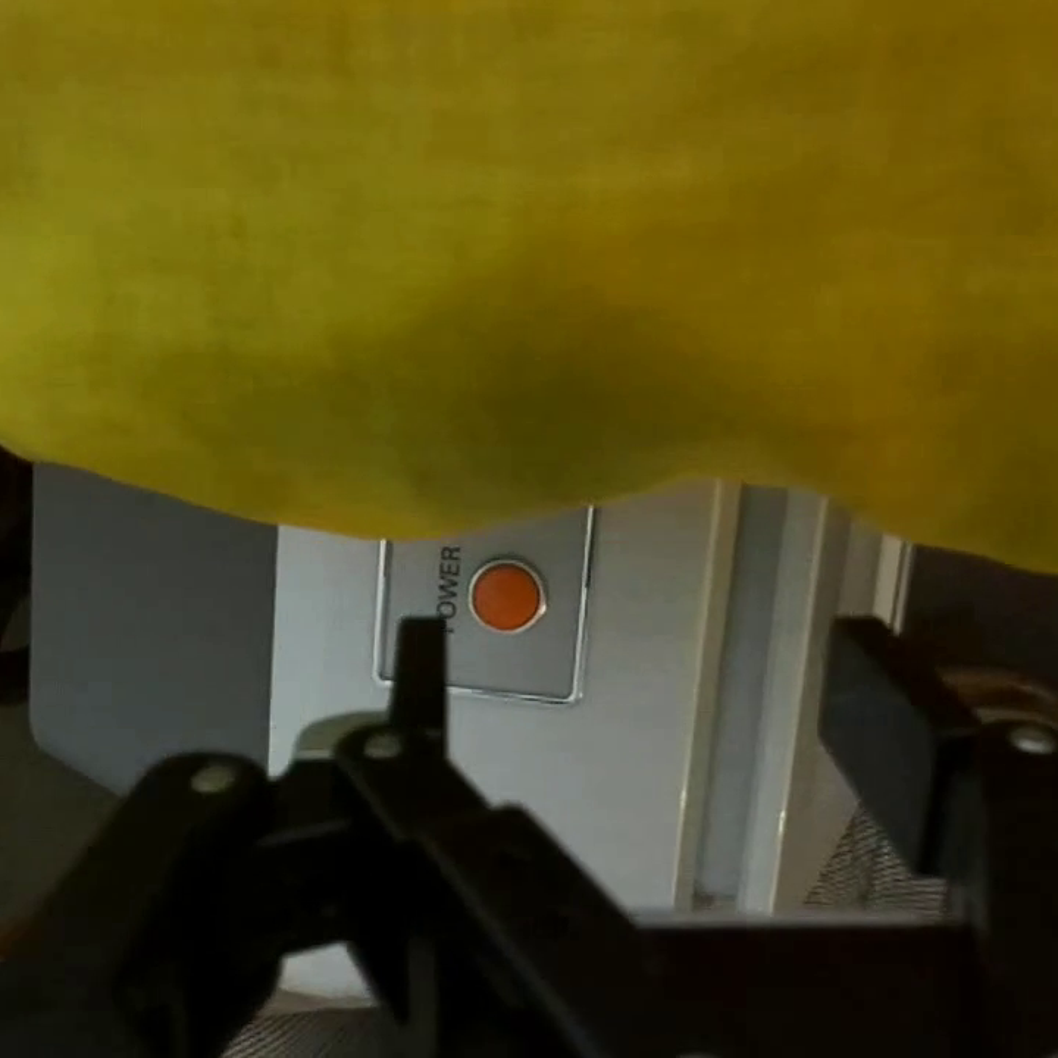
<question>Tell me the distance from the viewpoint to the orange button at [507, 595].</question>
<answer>24.4 centimeters, roughly.</answer>
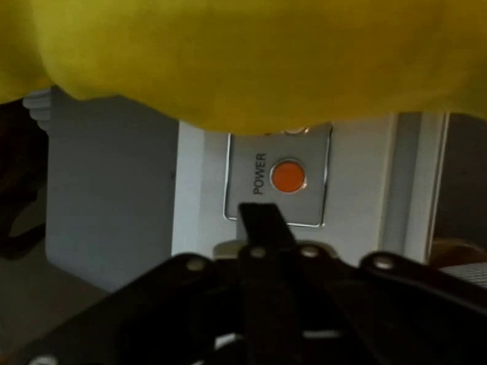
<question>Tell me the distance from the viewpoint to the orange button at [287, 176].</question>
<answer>21.5 centimeters, roughly.</answer>
